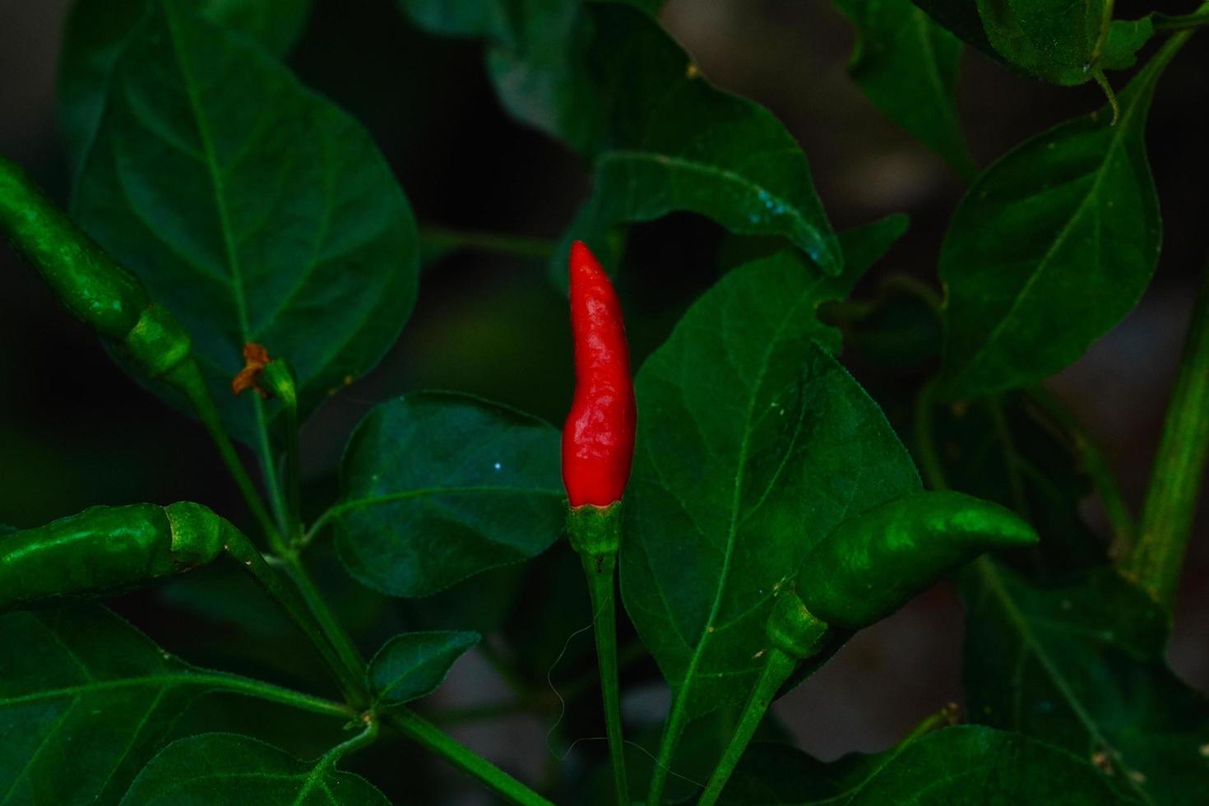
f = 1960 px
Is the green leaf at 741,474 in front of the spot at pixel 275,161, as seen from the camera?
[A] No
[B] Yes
[B] Yes
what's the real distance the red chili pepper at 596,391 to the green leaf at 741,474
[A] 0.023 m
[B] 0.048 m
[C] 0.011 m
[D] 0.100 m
[A] 0.023 m
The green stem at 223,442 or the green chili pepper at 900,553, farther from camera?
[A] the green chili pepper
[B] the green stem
[B] the green stem
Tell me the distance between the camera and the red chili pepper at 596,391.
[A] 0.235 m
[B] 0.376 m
[A] 0.235 m
